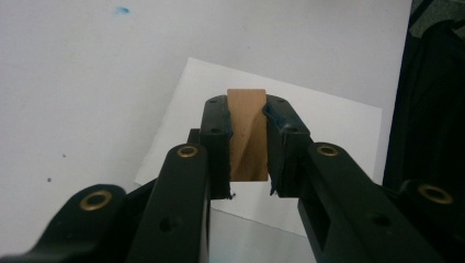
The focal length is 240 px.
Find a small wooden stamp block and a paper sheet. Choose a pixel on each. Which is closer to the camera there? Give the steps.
Small wooden stamp block: pixel (247, 118), depth ~ 10.4 cm
Paper sheet: pixel (335, 118), depth ~ 17.0 cm
Depths: 10.4 < 17.0
Answer: small wooden stamp block
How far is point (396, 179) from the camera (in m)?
0.159
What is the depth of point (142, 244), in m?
0.047
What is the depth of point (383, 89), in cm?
17.5
